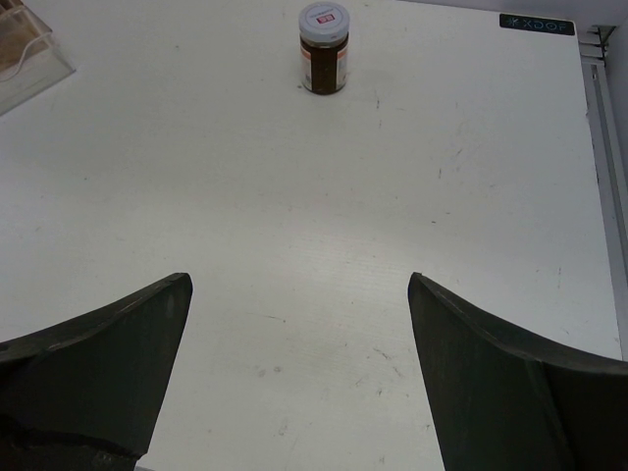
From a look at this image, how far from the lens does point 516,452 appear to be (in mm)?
74

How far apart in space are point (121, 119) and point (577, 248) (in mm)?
588

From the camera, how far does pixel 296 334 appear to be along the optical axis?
0.387m

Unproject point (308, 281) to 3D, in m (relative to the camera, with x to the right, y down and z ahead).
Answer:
(-0.006, 0.042, 0.412)

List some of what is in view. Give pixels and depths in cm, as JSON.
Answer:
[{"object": "red label", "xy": [326, 18], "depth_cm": 45.3}, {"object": "bin", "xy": [25, 48], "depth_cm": 51.1}]

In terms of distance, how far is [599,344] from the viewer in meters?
0.374

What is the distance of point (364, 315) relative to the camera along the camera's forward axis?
39.3cm

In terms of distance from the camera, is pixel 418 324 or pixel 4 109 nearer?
pixel 418 324

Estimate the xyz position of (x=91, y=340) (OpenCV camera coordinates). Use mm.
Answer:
(-50, 22, 85)

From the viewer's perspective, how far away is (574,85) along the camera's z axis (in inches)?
20.66

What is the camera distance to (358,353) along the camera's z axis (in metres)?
0.377

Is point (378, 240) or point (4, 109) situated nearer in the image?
point (378, 240)

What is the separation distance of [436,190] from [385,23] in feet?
1.018

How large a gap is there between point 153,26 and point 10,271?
420mm

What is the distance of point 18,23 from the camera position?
0.535 metres

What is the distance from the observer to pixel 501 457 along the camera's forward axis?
0.079 metres

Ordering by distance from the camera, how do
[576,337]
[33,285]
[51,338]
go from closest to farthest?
1. [51,338]
2. [576,337]
3. [33,285]

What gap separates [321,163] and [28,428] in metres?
0.435
